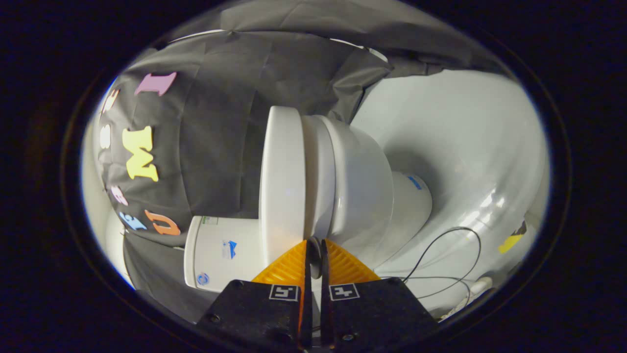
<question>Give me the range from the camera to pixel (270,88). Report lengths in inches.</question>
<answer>28.5</answer>
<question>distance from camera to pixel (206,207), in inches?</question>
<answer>36.8</answer>
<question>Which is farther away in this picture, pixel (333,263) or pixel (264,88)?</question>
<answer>pixel (264,88)</answer>
